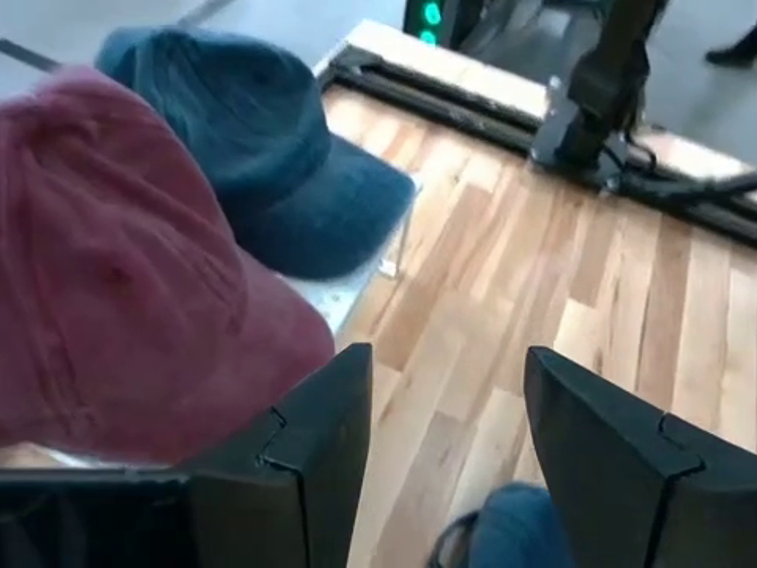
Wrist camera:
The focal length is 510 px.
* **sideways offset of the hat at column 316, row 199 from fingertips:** 3.1 inches to the left.
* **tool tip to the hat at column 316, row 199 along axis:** 11.4 inches.
